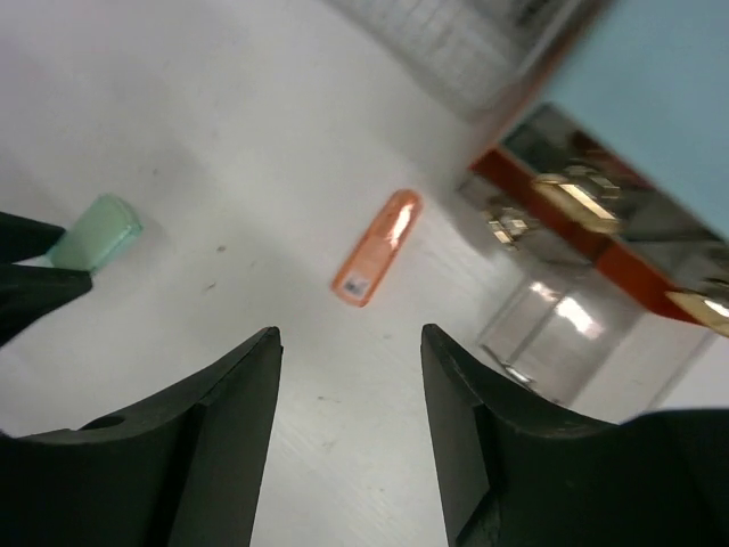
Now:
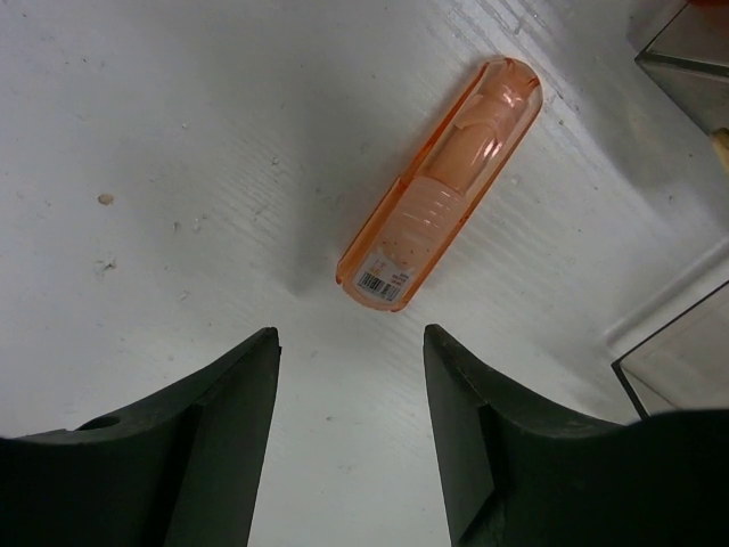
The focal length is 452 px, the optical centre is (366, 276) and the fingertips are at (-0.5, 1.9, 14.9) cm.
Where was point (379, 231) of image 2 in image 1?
[354, 260]
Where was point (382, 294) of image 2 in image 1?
[354, 293]
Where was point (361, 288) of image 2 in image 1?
[344, 290]
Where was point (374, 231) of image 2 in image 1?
[351, 260]
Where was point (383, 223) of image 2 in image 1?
[356, 256]
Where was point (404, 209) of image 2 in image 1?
[366, 249]
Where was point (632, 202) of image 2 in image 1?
[474, 254]
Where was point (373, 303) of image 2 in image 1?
[349, 299]
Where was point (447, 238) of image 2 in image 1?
[386, 264]
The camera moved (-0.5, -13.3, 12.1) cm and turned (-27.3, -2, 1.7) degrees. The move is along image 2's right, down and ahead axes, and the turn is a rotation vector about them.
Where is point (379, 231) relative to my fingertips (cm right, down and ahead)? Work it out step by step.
Same point in image 1: (354, 260)
Lens distortion: small
With the camera's turn undone = (354, 260) rotated by (27.3, 2, -1.7) degrees = (365, 22)
Shift in y = 22 - 231 = -209 px
Pixels from centre = 22 - 276 = -254 px
Depth = (focal length * move down - pixels from centre * move ahead) / shift = (452 * (-13.3) - (-254) * 12.1) / (-209) = (-6011.6 - (-3073.4)) / (-209) = -2938.2 / (-209) = 14.1 cm
Right of the camera = (x - centre x) * depth / focal length = (379 - 366) * 14.1 / 452 = 0.4 cm
Down from the camera = (y - centre y) * depth / focal length = (231 - 276) * 14.1 / 452 = -1.4 cm
From the fingertips = (right, down, depth) - fingertips = (0.4, -1.4, 14.1) - (-0.5, 1.9, 14.9) = (0.9, -3.3, -0.8) cm
Between the fingers? no
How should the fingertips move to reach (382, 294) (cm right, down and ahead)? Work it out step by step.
Same point in image 1: (354, 293)
Lens distortion: small
With the camera's turn undone = (354, 293) rotated by (27.3, 2, -1.7) degrees = (367, 64)
Shift in y = 64 - 294 = -230 px
Pixels from centre = 64 - 276 = -212 px
Depth = (focal length * move down - pixels from centre * move ahead) / shift = (452 * (-13.3) - (-212) * 12.1) / (-230) = (-6011.6 - (-2565.2)) / (-230) = -3446.4 / (-230) = 15.0 cm
Right of the camera = (x - centre x) * depth / focal length = (382 - 366) * 15.0 / 452 = 0.5 cm
Down from the camera = (y - centre y) * depth / focal length = (294 - 276) * 15.0 / 452 = 0.6 cm
From the fingertips = (right, down, depth) - fingertips = (0.5, 0.6, 15.0) - (-0.5, 1.9, 14.9) = (1.0, -1.3, 0.1) cm
Between the fingers? maybe
